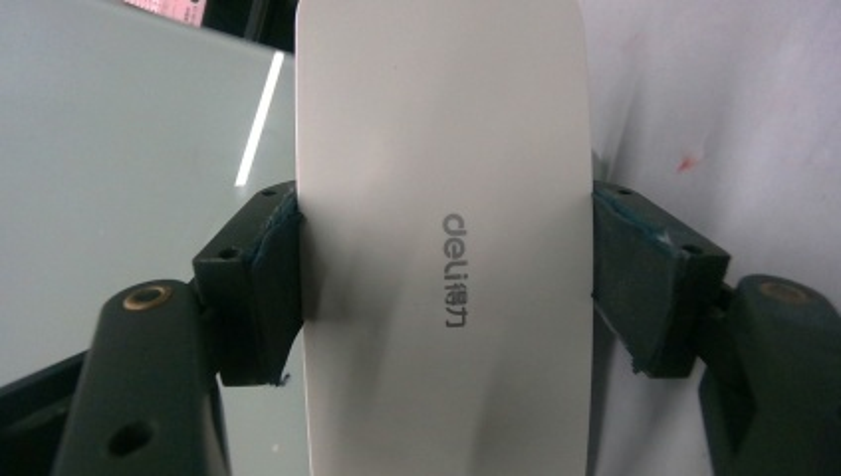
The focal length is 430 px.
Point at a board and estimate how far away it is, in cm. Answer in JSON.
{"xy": [443, 119], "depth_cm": 8.2}
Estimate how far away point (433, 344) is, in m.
0.086
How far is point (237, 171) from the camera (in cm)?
10.8
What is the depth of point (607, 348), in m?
0.102
